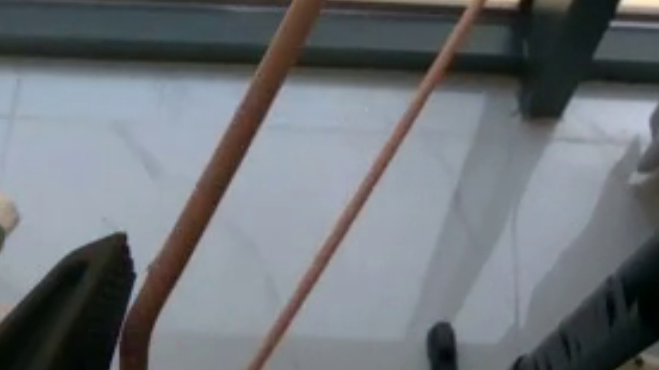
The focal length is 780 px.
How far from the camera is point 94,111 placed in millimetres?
1093

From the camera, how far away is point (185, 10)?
3.613 feet

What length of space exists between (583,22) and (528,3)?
0.14 m

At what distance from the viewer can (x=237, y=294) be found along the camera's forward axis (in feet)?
3.37

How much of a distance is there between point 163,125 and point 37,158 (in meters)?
0.17

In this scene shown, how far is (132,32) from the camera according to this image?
3.538 ft

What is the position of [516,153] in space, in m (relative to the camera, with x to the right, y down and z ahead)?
(0.270, -0.043, 1.108)

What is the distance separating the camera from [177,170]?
42.48 inches

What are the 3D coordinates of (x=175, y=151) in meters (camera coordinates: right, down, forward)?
(-0.211, -0.044, 1.087)

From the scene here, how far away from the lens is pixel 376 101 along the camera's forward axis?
112.5 centimetres

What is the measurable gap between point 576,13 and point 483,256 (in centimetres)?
33.8

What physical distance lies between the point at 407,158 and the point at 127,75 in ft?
1.34

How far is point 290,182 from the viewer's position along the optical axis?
1.08m

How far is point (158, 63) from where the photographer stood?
112.0cm

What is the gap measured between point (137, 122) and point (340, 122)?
28.1cm

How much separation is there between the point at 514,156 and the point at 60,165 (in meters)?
0.63

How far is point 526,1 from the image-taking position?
3.664 feet

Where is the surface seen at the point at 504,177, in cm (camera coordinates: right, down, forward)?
(25.1, -0.9, 109.5)
